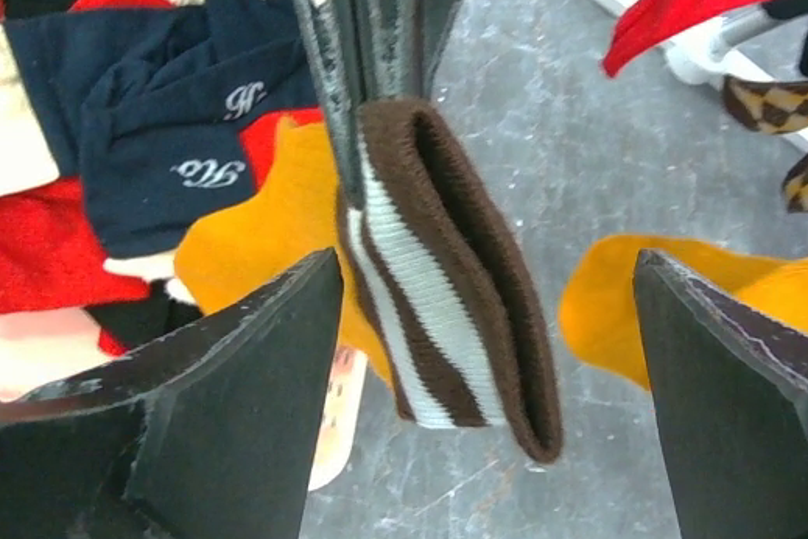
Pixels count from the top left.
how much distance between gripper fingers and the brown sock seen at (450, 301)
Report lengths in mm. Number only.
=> 32
